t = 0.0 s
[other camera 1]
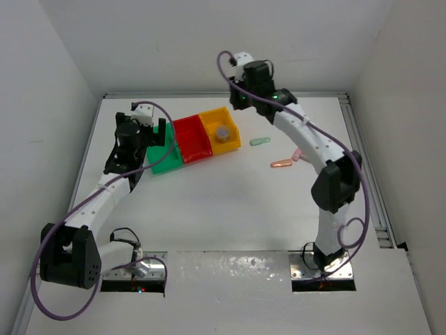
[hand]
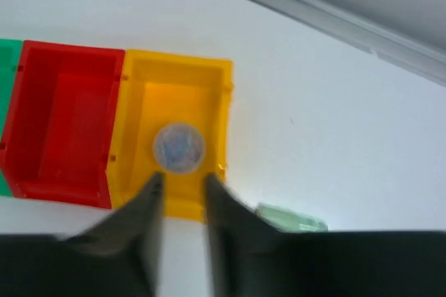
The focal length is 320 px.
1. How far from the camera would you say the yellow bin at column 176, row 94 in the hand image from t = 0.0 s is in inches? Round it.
Roughly 16 inches.
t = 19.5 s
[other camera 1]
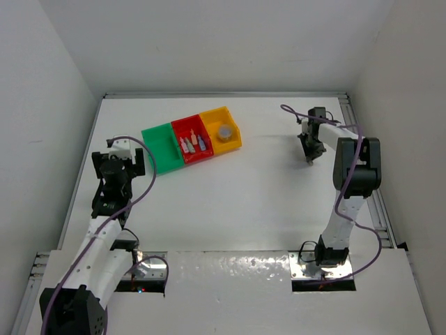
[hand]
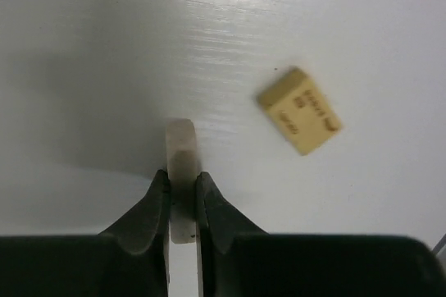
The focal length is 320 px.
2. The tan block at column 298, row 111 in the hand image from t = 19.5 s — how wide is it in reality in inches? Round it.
I'd estimate 1 inch.
